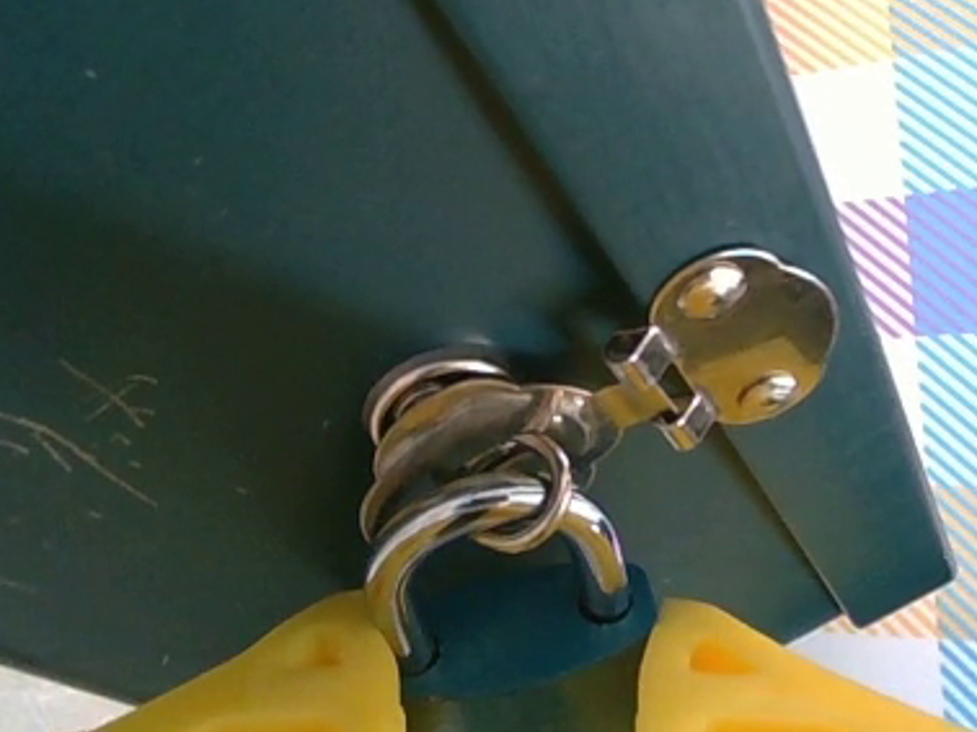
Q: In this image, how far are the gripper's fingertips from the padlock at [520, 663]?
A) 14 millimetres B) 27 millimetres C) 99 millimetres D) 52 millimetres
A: A)
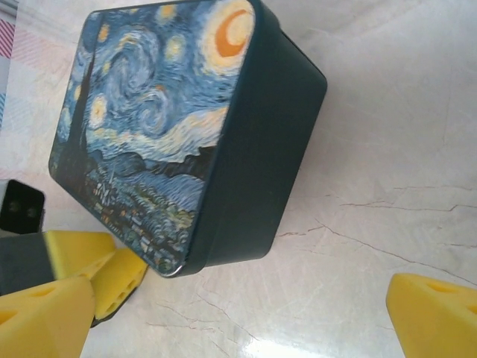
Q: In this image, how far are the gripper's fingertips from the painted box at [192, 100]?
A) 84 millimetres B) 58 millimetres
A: A)
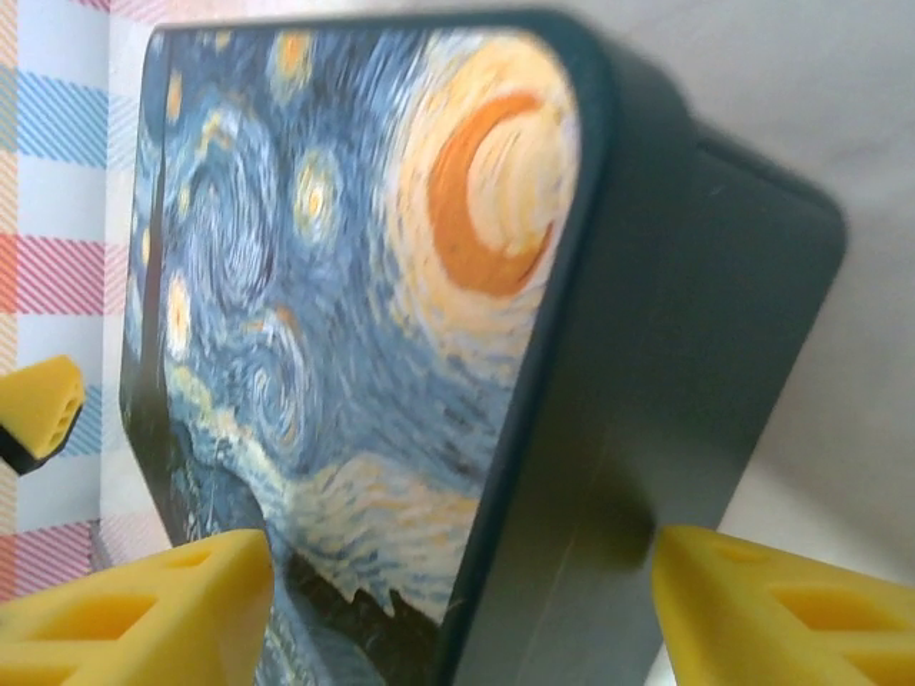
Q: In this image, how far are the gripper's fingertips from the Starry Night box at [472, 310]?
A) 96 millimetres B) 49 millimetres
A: B)
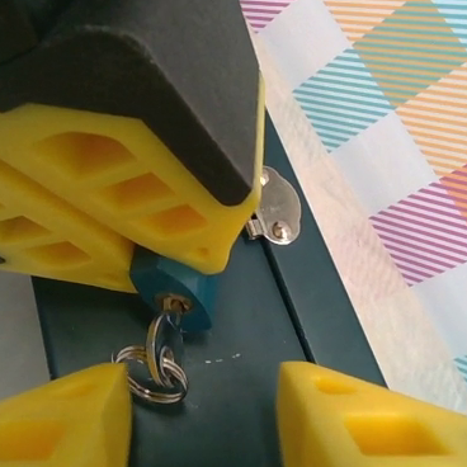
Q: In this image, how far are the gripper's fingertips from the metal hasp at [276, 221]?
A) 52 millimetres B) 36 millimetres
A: A)
